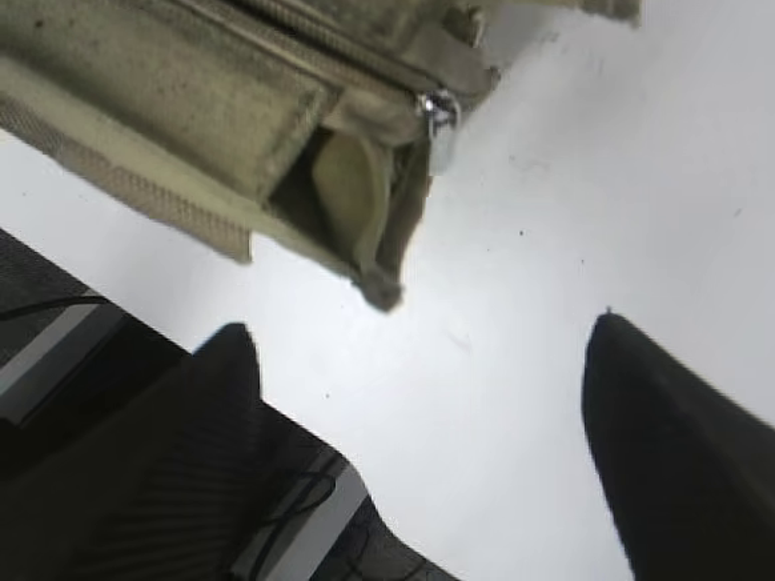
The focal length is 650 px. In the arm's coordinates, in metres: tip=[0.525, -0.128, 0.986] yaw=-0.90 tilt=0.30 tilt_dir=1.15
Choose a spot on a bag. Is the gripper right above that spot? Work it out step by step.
Bag: at (276, 88)
Where the gripper would land: (475, 219)
Offset right in the image ≈ -0.036 m
Offset up in the image ≈ 0.054 m
Image right, in the arm's axes = (cos(yaw), sin(yaw)) = (cos(-0.90), sin(-0.90)) = (0.622, -0.783)
Image up, in the arm's axes = (-sin(yaw), cos(yaw)) = (0.783, 0.622)
Move = offset right × image right + offset up × image up = -0.036 × (0.622, -0.783) + 0.054 × (0.783, 0.622) = (0.020, 0.062) m
Goal = tip + move = (0.525, -0.128) + (0.020, 0.062) = (0.545, -0.066) m
Distance to move = √(0.020² + 0.062²) = 0.065 m
Lined up (within 0.02 m)? 0.065 ≥ 0.02, so no
